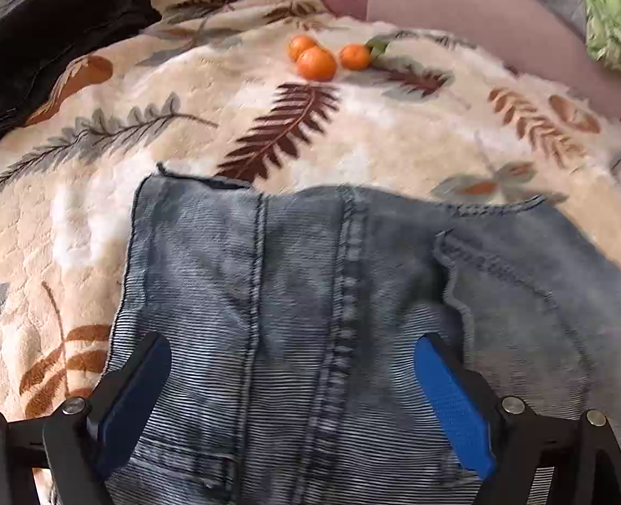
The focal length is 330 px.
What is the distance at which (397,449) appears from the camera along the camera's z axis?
101 millimetres

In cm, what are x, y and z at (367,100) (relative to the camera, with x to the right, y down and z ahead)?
(5.6, -14.3, 28.8)

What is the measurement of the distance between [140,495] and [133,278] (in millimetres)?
97

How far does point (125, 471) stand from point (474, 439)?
115mm

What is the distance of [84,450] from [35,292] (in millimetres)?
151

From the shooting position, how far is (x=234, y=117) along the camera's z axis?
0.819ft

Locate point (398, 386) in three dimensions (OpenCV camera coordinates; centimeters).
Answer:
(3.3, 4.9, 11.2)

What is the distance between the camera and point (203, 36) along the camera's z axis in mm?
334

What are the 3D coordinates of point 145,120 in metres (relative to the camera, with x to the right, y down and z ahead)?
(-0.134, -0.109, 0.233)

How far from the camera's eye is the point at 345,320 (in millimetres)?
128

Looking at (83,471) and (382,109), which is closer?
(83,471)

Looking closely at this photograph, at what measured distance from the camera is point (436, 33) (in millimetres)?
456

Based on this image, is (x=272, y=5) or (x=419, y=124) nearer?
(x=419, y=124)

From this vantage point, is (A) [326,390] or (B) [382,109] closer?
(A) [326,390]

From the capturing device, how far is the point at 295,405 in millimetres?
111

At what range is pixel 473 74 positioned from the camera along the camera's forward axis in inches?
14.35

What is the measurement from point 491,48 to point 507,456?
65.7cm

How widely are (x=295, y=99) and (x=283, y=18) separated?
0.246m

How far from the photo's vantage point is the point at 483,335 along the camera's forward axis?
0.128 meters

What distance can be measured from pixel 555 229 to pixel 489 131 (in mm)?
145

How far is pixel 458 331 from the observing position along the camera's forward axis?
0.121m

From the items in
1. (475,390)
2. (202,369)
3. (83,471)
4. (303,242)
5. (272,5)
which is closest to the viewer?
(83,471)

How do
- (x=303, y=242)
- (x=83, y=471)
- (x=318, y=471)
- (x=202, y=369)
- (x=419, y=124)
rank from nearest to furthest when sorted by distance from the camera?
(x=83, y=471)
(x=318, y=471)
(x=202, y=369)
(x=303, y=242)
(x=419, y=124)
